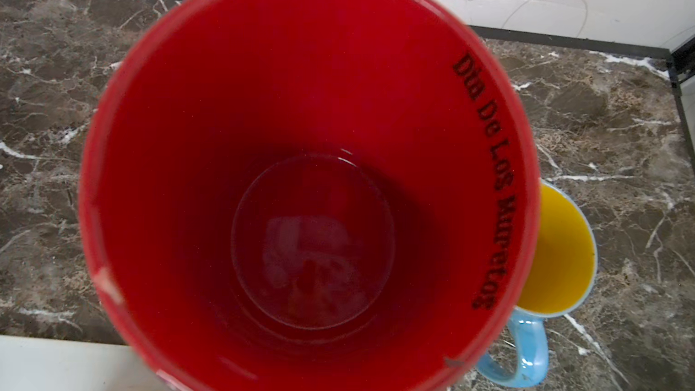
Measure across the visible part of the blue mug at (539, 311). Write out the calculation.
Real span ≈ 11.9 cm
Edge pixels: (512, 387), (577, 206)
Span in pixels = √((577 - 512)² + (387 - 206)²) = 192 px
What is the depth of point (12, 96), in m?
0.33
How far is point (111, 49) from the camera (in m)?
0.35
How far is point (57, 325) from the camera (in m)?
0.27
